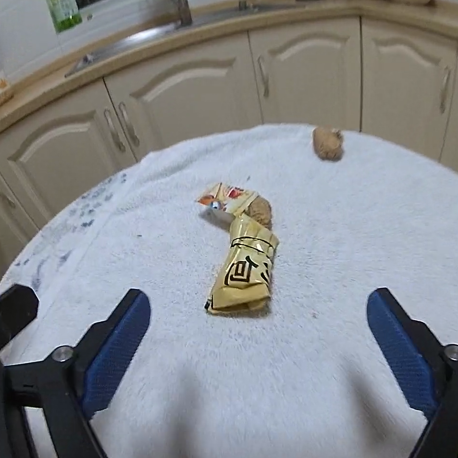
Input: If the camera turned toward the brown crumpled ball and badly overshot, from which edge of the view would the brown crumpled ball leave, right or left?
Output: Left
Input: Would taping a card over the left half of the image leave the brown crumpled ball mostly uncovered?
Output: Yes
Input: Of left or right, which half of the picture lacks the part of the white towel at pixel [311, 398]?
Output: Left
Input: With pixel rows counted downward from the top edge, which has the smaller row number, the brown crumpled ball or the crumpled gold wrapper?
Output: The brown crumpled ball
Input: Would you be wrong to say the white towel at pixel [311, 398] is in neither the centre nor the right of the picture?
Output: Yes
Input: If the photo were read like a map with north at the top, which of the crumpled gold wrapper or the brown crumpled ball would be further north?
Output: The brown crumpled ball
